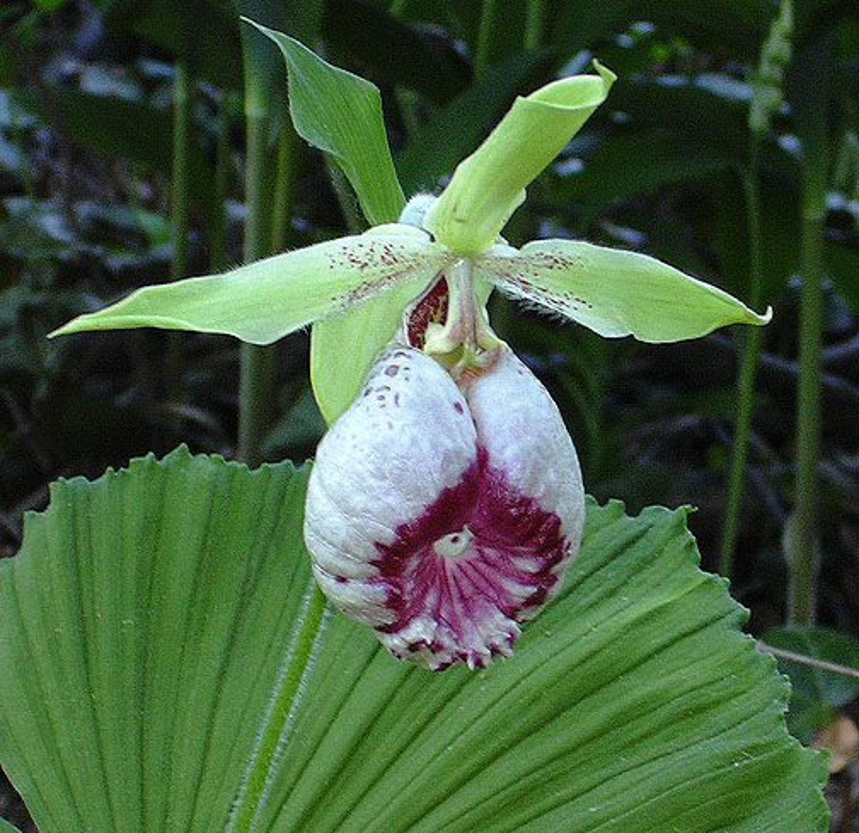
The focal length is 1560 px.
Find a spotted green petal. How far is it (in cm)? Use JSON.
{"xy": [280, 288], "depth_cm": 20.9}
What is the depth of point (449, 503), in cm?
19.3
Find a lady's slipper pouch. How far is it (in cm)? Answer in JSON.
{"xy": [445, 506], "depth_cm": 19.3}
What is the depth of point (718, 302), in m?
0.212
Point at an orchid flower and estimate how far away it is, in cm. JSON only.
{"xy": [445, 390], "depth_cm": 20.0}
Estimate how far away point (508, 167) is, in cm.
20.0
